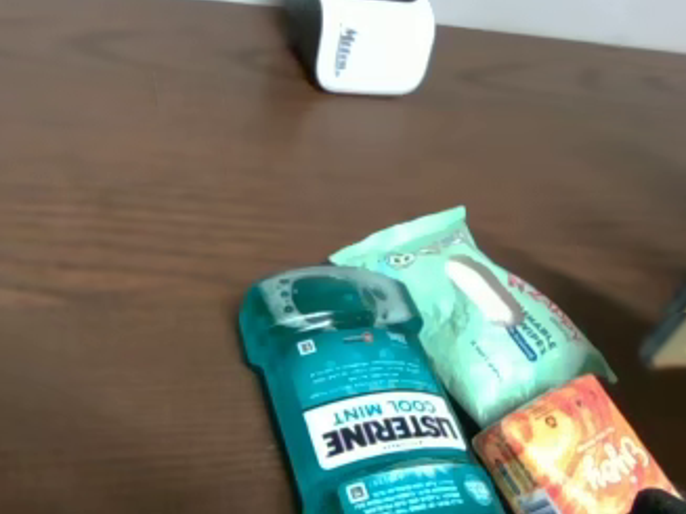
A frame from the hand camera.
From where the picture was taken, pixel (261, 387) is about 28 cm away.
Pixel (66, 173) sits 35 cm from the camera.
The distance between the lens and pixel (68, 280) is 30 cm.
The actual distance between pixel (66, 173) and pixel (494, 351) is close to 23 cm.
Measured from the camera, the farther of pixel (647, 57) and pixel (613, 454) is pixel (647, 57).
